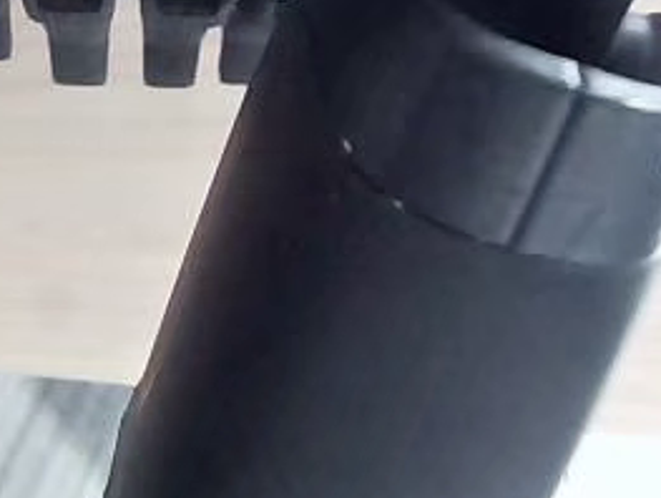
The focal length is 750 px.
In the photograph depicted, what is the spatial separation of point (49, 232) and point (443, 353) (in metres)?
0.545

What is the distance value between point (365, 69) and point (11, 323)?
26.80 inches

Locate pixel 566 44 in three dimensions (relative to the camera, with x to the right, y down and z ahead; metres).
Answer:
(0.014, -0.013, 0.050)

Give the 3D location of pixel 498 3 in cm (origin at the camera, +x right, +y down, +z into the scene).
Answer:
(1.0, -1.6, 5.0)

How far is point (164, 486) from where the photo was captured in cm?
6.3

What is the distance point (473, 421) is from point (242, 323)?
1.7cm

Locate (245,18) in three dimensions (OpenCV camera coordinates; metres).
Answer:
(-0.014, -0.037, 0.117)

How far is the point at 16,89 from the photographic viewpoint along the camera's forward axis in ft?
1.472

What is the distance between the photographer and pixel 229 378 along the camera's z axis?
0.189ft

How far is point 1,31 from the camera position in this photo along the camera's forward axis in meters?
0.146

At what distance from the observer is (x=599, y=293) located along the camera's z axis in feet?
0.168

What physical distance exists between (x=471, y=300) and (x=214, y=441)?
0.075 ft

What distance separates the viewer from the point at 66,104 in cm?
45.0

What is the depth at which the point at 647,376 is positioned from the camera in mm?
521

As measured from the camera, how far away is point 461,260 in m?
0.050

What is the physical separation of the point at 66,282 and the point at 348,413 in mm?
578

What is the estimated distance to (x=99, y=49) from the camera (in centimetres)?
14.2

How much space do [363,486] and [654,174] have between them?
0.028 metres
